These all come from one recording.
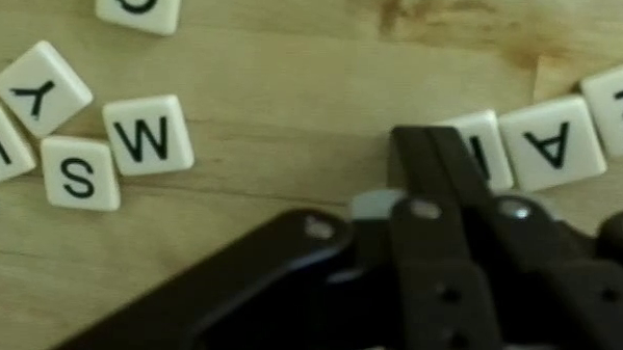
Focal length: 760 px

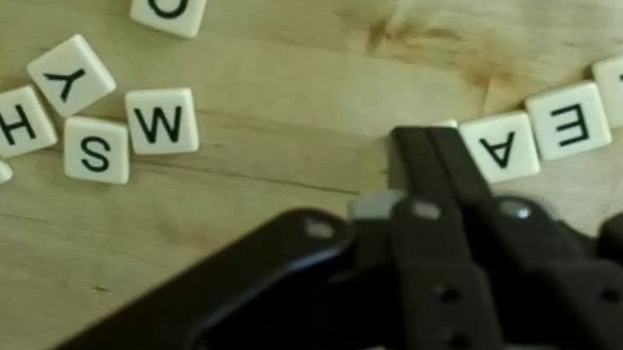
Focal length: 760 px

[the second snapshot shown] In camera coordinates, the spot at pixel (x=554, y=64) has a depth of 204 millimetres.
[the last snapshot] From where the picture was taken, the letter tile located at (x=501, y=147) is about 212 millimetres away.
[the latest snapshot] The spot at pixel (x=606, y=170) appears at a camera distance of 217 millimetres.
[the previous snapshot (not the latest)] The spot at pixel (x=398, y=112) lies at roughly 174 millimetres from the camera.
